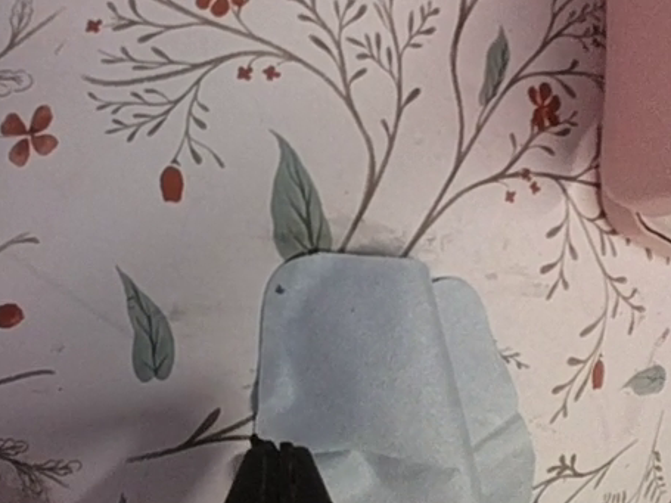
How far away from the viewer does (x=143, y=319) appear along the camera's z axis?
0.11 m

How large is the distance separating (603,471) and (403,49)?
0.536 feet

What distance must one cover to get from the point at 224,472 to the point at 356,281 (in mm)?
57

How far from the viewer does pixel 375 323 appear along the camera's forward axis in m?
0.12

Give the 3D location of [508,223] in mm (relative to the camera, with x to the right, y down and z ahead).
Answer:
(50, -8, 141)

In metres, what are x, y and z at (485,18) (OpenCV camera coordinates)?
(0.048, -0.070, 0.139)

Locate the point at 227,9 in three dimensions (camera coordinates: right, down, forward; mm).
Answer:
(-26, -60, 112)

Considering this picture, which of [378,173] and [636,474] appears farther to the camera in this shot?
[636,474]

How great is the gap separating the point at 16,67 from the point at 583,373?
188 mm

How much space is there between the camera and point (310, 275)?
0.392 feet

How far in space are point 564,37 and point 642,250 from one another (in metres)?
0.08

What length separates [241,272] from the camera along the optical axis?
11.5 centimetres

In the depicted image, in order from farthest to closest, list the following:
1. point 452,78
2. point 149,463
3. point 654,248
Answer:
point 654,248 → point 452,78 → point 149,463

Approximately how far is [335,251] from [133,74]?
6.4cm

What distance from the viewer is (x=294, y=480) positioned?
0.08 m

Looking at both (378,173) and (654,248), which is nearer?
(378,173)

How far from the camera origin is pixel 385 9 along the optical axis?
12.7cm

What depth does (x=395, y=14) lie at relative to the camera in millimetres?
128

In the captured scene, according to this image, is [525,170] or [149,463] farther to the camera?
[525,170]

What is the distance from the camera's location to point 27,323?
0.10 m

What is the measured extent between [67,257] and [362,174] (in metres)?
0.07

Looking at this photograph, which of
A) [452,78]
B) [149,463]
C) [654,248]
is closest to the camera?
[149,463]

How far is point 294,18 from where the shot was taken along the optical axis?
118mm
